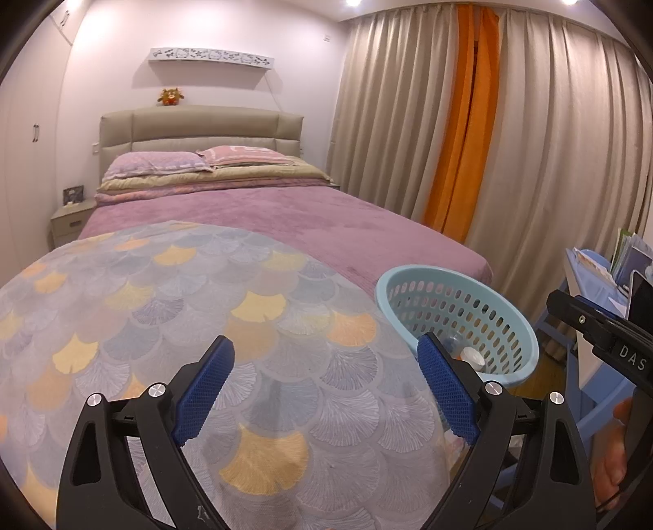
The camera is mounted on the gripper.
Of the surface at (516, 145) and the scale-patterned cover @ (204, 326), the camera is farther from the surface at (516, 145).
Of the surface at (303, 196) and the white cap @ (474, 357), the camera is farther from the surface at (303, 196).
Of the surface at (246, 195) and the surface at (321, 485), the camera is farther from the surface at (246, 195).
Of the surface at (183, 196) and the surface at (482, 237), the camera is farther from the surface at (482, 237).
The range from the camera to the surface at (145, 103) is 1.3m.
The actual distance between the white cap @ (474, 357) and the surface at (303, 196) is close to 1.3m.
